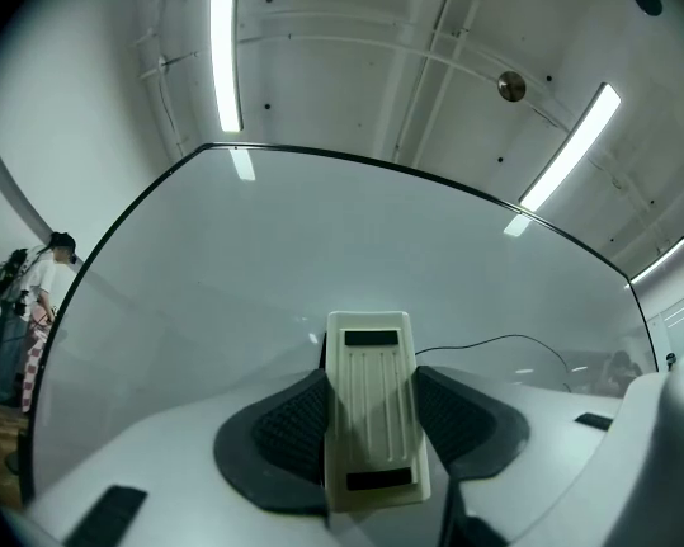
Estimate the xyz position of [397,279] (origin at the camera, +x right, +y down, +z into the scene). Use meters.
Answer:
(0.051, 0.006, 0.171)

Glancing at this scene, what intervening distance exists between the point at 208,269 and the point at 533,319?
1.136 feet

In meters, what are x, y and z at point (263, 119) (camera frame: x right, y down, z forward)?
(-0.919, -1.701, 1.765)

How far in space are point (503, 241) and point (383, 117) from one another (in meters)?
2.006

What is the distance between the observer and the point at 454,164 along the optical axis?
184.4 cm

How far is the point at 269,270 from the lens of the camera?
0.172 metres

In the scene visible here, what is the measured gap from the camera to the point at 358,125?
5.651ft

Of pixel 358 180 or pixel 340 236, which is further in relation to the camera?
pixel 358 180

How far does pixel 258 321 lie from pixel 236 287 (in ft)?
0.132

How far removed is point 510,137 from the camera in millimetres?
1362

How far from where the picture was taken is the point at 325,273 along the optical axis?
17.2 centimetres

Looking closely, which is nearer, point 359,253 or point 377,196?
point 359,253

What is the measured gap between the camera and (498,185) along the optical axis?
6.087ft

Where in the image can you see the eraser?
(372,406)

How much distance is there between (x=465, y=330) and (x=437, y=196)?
206 millimetres

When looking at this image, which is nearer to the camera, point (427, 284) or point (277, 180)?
point (427, 284)

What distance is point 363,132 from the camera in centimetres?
177.9

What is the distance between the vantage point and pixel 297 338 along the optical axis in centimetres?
14.0
